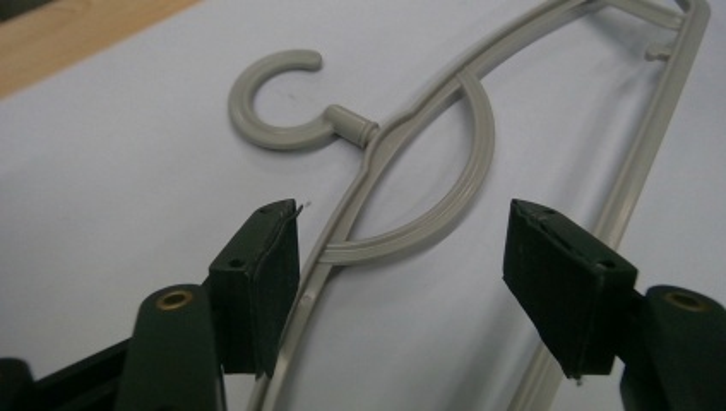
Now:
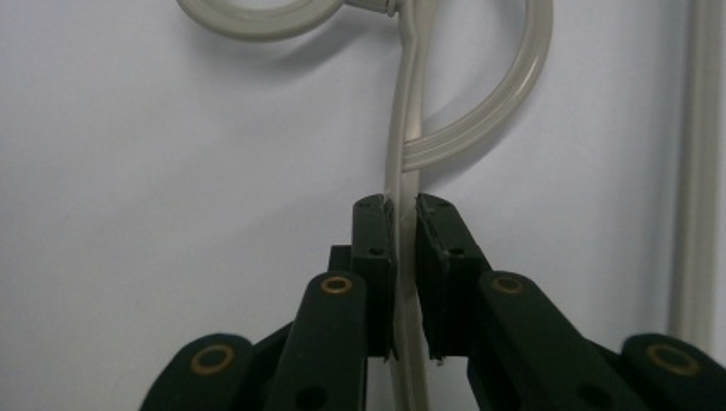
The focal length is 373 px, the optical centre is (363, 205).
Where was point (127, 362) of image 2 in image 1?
out of view
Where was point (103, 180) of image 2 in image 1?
hidden
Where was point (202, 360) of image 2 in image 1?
on the gripper
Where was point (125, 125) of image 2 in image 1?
hidden
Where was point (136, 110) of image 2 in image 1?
hidden
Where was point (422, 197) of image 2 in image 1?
on the gripper
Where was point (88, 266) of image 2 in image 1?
out of view
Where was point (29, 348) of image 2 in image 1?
out of view
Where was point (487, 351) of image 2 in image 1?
on the gripper
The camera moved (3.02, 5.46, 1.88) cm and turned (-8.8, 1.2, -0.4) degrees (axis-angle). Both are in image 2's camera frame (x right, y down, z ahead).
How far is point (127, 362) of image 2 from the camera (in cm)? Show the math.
Match in image 1: out of view, so can't triangulate
Depth by eye ~ 10.9 cm
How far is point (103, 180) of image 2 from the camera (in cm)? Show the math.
Match in image 1: hidden, so can't triangulate
Depth by eye ~ 12.5 cm
